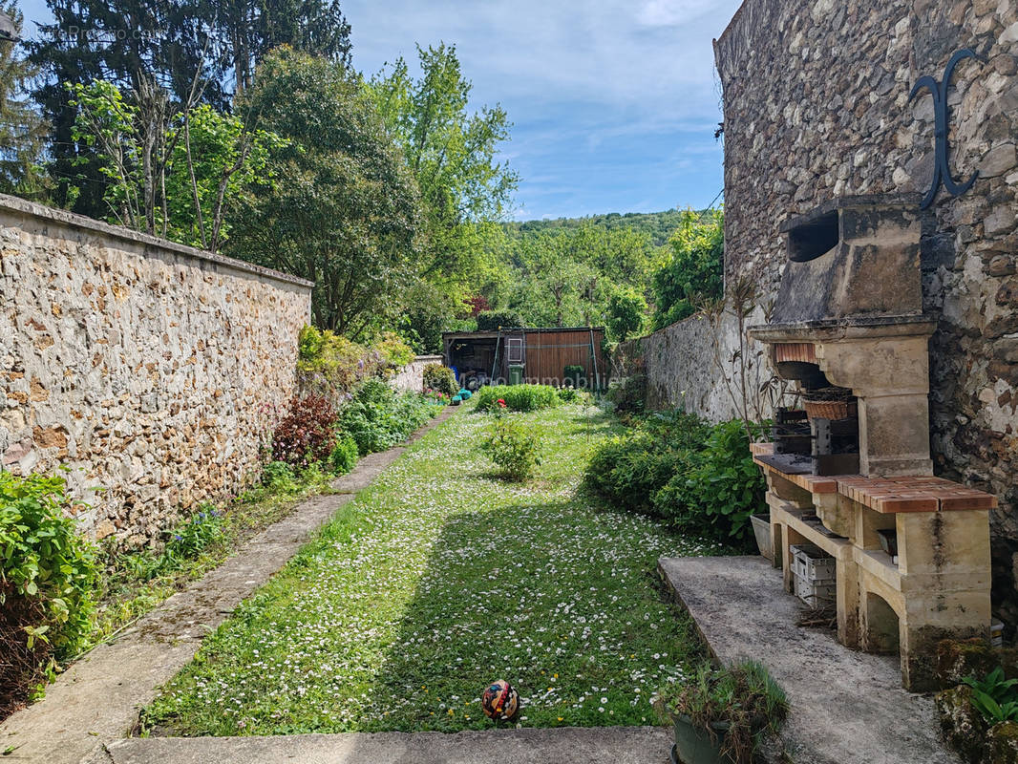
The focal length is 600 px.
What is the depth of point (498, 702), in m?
2.736
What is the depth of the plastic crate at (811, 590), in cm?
330.5
